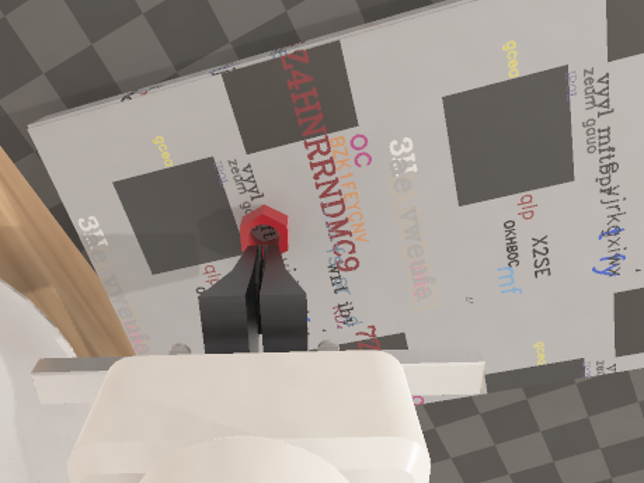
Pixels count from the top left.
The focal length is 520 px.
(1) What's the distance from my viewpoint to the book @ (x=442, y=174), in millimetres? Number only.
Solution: 174
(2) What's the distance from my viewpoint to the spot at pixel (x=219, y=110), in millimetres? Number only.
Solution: 162
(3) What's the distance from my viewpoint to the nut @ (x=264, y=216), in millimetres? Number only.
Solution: 170
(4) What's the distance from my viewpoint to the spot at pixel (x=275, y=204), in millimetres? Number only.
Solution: 177
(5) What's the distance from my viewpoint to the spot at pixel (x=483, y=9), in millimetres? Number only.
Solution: 151
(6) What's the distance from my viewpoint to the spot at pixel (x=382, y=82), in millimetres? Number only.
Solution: 159
